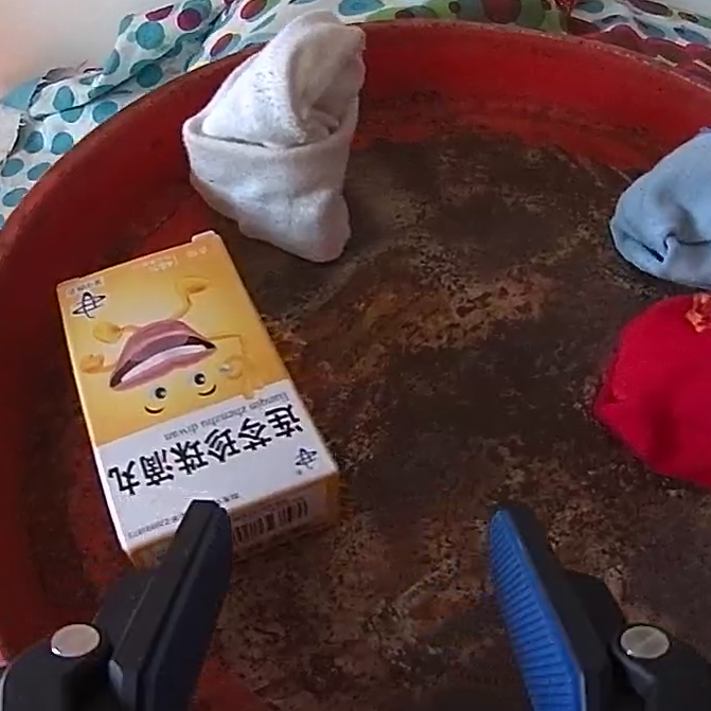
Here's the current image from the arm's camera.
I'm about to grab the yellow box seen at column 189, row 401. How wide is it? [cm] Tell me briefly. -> Something like 5.0 centimetres.
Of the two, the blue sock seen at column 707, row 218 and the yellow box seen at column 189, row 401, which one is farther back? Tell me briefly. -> the blue sock
